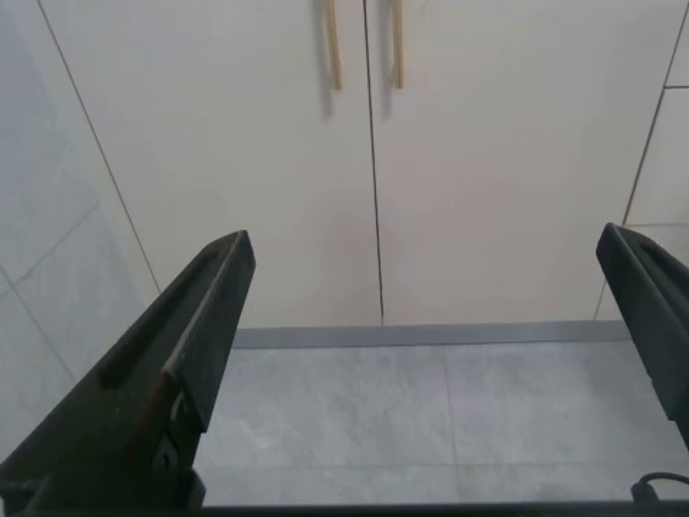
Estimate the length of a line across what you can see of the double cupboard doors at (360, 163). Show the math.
Real size ≈ 80.7 cm
Opposite edges: (109, 163), (638, 163)
Size in pixels = 638 - 109 = 529 px
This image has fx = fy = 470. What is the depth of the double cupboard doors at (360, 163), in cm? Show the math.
Depth = focal length * real size / size in pixels = 470 * 80.7 / 529 = 71.7 cm
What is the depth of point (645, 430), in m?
0.854
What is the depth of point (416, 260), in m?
0.826
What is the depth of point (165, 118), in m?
0.667
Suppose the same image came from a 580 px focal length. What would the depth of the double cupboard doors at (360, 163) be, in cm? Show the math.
Depth = focal length * real size / size in pixels = 580 * 80.7 / 529 = 88.5 cm
